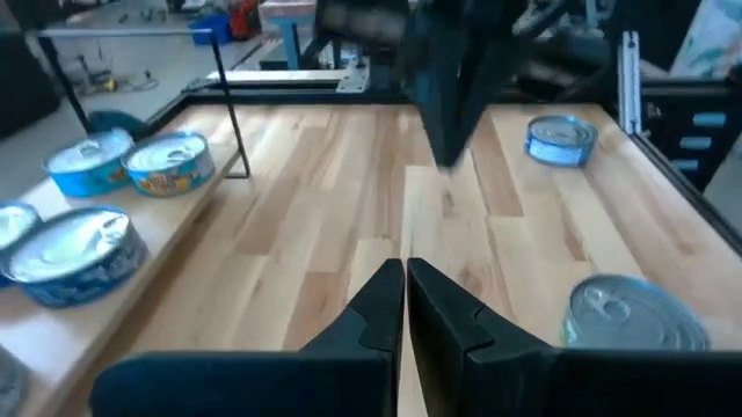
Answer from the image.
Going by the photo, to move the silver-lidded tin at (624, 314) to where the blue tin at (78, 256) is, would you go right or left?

left

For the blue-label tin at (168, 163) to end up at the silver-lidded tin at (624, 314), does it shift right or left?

right

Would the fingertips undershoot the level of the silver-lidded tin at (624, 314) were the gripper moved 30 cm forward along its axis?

No

